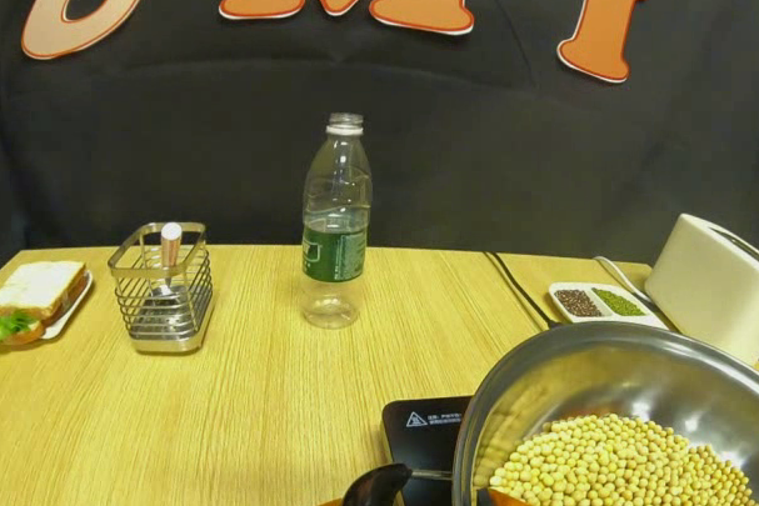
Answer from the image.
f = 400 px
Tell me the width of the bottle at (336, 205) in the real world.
6.0 centimetres.
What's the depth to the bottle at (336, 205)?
34.1 centimetres.
